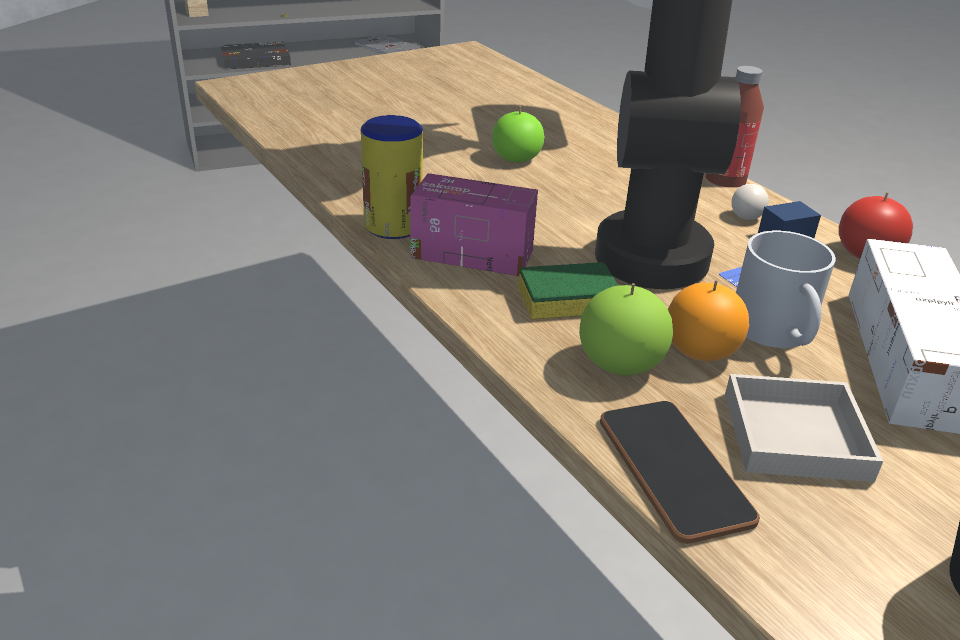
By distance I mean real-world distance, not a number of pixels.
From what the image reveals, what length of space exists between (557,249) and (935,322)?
383 mm

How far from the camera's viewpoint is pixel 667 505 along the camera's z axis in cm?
63.5

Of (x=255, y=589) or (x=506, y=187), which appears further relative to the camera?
(x=255, y=589)

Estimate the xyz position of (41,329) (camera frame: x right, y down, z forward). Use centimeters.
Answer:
(-92.7, 2.0, 182.9)

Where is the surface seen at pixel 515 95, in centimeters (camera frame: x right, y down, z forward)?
(5.6, -35.4, 136.6)

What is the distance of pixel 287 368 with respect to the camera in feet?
5.754

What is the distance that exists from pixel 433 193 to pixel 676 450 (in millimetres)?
375

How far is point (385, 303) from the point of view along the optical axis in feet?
6.453

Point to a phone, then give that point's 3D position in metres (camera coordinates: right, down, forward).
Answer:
(678, 472), at (0.152, 0.117, 0.664)

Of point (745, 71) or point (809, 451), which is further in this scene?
point (745, 71)

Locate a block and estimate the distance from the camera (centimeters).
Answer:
[790,219], 96.7 centimeters

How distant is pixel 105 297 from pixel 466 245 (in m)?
1.323

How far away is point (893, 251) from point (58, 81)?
118.65 inches

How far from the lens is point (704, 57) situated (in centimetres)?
80.3

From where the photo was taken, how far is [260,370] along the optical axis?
174.5cm

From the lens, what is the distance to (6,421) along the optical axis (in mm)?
1588

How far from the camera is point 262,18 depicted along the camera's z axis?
92.91 inches

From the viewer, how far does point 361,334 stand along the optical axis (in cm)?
186.3

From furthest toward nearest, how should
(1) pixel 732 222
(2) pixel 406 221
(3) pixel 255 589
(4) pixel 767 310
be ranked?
(3) pixel 255 589
(1) pixel 732 222
(2) pixel 406 221
(4) pixel 767 310
